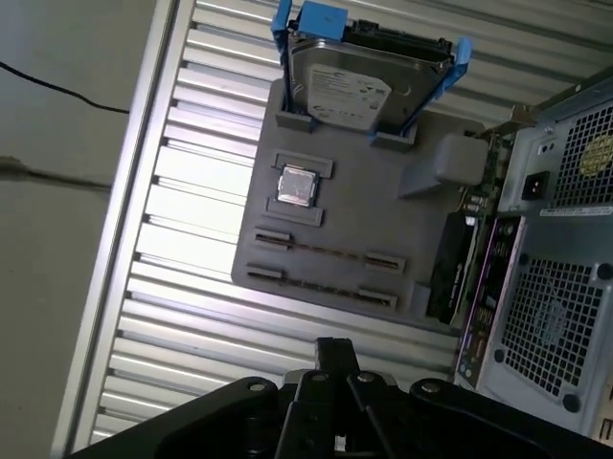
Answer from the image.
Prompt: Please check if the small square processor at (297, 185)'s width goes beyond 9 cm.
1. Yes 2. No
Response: 2

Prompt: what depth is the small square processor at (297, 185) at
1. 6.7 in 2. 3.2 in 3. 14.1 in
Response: 3

